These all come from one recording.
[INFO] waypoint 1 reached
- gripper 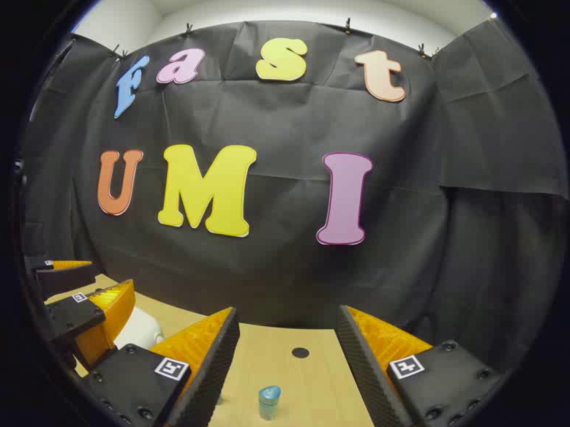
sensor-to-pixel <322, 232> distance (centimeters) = 74.2
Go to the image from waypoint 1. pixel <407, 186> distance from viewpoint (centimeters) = 74.6
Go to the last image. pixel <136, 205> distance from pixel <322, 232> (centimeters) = 69.1
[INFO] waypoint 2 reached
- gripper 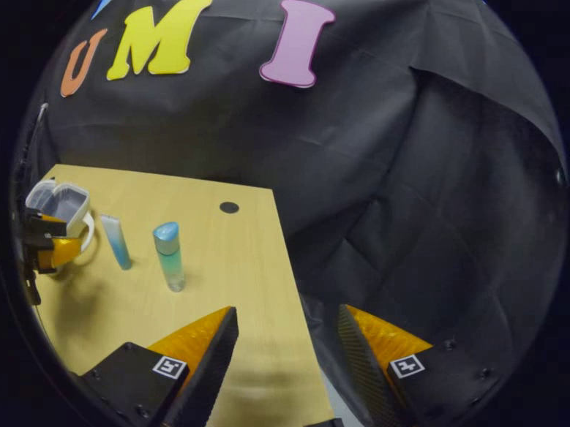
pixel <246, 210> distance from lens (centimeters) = 70.9
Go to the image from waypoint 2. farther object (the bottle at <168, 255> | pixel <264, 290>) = pixel <264, 290>
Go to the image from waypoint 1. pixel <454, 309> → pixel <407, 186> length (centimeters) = 57.6
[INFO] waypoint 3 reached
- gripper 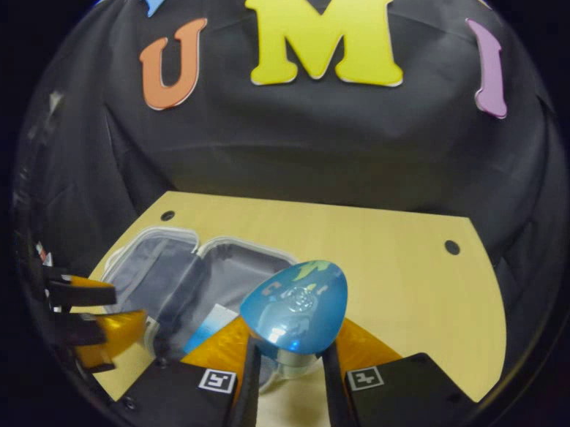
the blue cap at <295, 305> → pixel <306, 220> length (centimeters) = 51.9
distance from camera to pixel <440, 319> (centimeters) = 33.3
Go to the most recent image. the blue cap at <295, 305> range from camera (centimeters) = 8.9
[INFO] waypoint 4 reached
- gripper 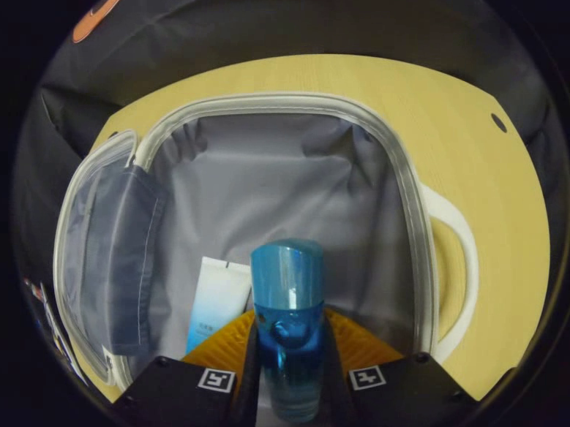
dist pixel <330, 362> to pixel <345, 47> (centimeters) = 58.7
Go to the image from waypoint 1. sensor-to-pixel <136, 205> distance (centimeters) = 78.9
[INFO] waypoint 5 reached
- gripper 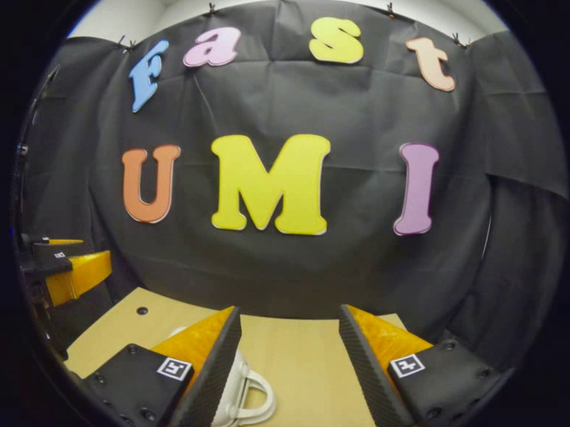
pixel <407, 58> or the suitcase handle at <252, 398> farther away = pixel <407, 58>
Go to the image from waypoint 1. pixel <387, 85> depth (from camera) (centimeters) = 70.4
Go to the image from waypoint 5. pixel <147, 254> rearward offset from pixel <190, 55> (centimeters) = 16.5
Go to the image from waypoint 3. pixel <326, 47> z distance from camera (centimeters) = 43.4
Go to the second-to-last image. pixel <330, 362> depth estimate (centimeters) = 8.1
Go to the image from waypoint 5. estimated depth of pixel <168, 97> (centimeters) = 71.4
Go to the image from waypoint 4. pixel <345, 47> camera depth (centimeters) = 39.5
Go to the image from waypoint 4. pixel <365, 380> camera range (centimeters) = 6.1
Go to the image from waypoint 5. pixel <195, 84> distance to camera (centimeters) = 68.2
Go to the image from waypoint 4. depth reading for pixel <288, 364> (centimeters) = 10.5
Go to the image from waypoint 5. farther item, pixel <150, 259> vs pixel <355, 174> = pixel <150, 259>
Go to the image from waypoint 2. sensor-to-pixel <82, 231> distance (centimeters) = 43.0
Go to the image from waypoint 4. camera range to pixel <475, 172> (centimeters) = 23.9
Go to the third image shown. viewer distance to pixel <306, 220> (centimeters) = 60.5
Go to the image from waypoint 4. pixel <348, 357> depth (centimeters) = 8.3
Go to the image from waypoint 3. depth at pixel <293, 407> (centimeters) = 23.2
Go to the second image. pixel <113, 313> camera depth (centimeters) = 30.8
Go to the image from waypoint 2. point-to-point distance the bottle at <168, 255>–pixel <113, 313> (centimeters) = 18.0
